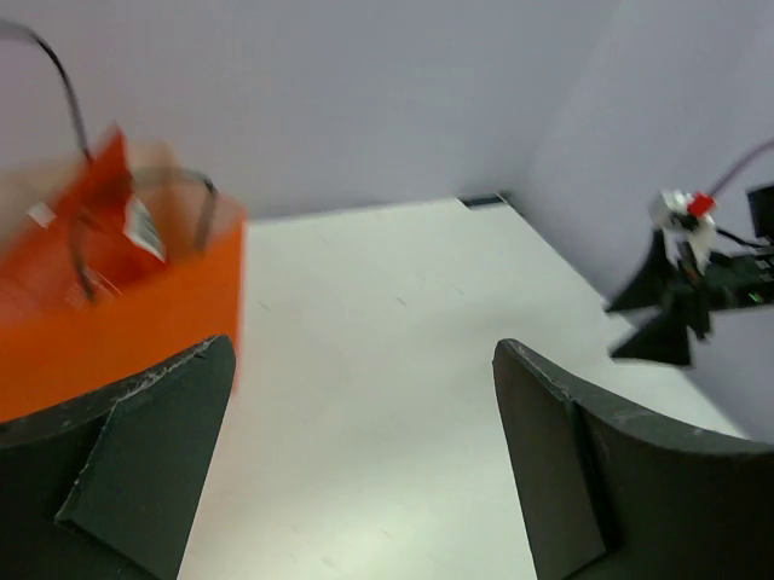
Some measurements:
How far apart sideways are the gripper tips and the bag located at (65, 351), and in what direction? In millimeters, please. Best guess: 188 millimetres to the left.
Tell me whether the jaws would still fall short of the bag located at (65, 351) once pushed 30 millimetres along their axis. Yes.
